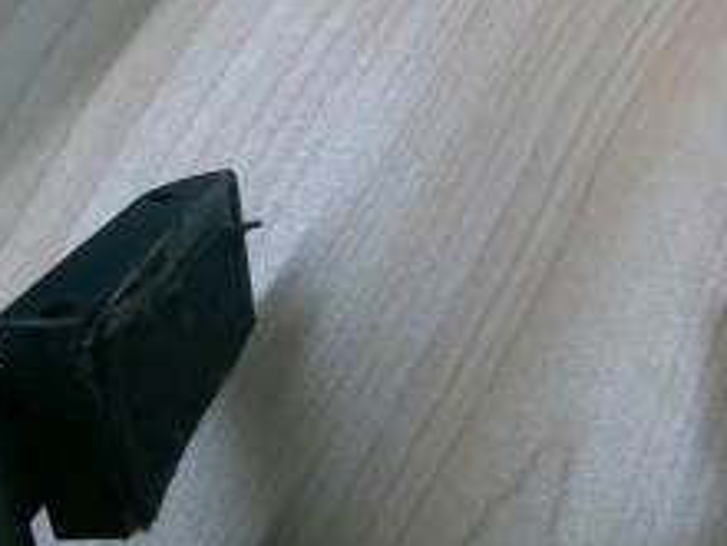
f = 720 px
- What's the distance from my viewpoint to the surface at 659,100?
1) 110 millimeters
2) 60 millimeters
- 1
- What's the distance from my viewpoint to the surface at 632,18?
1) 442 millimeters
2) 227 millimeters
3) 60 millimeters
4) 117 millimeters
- 4
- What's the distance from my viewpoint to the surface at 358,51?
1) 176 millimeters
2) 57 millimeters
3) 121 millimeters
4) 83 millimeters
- 3
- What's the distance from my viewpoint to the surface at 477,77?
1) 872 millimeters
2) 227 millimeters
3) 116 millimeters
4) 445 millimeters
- 3
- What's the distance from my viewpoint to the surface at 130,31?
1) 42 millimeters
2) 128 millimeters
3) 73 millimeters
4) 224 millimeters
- 2
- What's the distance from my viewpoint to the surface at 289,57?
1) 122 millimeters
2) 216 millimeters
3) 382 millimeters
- 1
